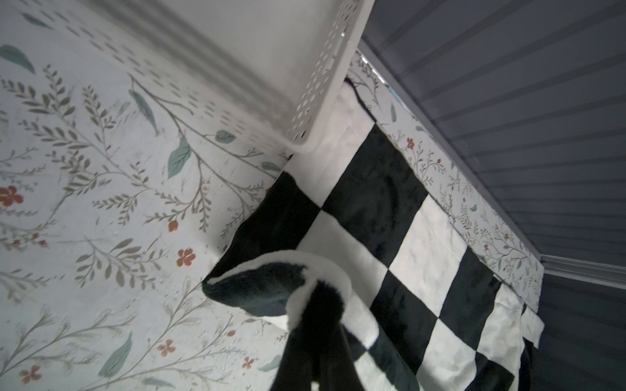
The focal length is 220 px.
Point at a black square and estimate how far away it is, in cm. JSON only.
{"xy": [375, 200], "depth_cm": 32.1}
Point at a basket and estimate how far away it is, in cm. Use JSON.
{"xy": [266, 53], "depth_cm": 25.4}
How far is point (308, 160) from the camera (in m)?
0.272
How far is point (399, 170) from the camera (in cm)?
34.0
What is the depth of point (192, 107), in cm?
20.7
